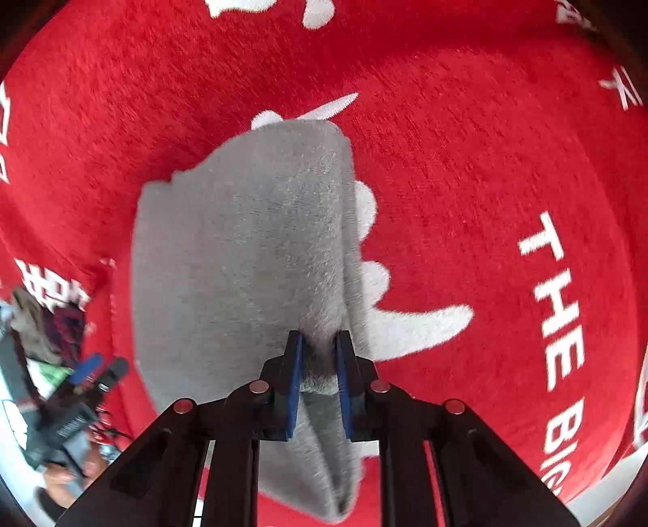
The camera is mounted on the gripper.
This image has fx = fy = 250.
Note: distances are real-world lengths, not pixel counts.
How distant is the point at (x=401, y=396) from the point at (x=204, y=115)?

274 millimetres

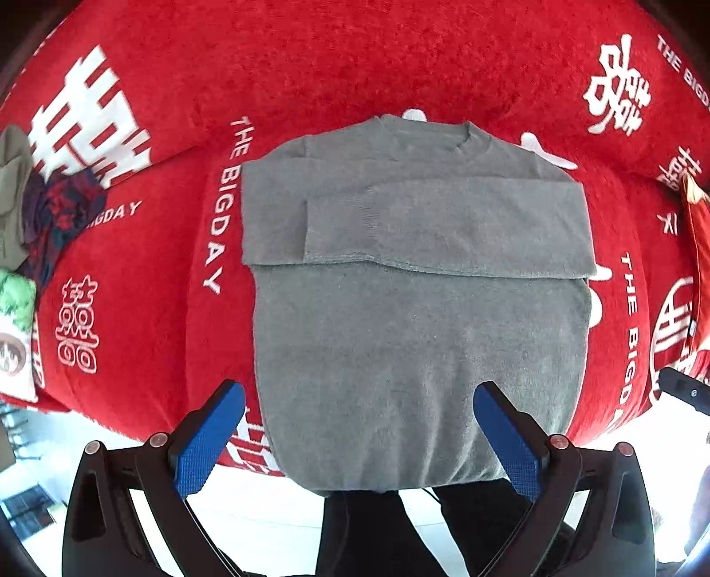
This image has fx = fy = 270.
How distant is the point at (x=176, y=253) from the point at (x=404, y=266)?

328 millimetres

